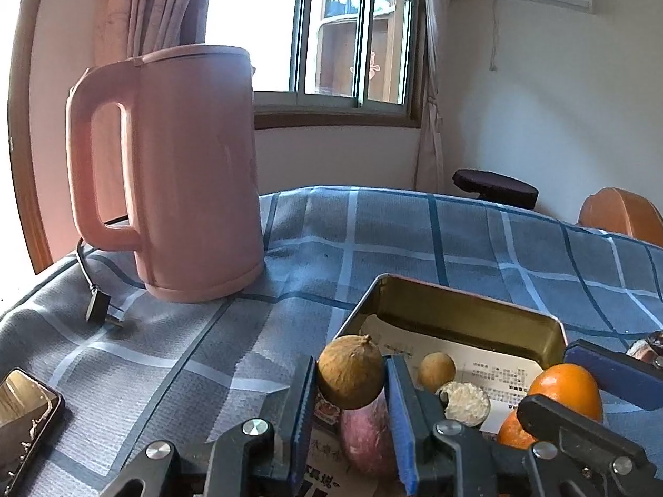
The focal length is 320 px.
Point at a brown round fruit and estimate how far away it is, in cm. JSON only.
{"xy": [351, 369], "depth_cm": 10.7}
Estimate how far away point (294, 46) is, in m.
1.17
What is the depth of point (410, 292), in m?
0.25
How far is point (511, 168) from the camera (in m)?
2.24
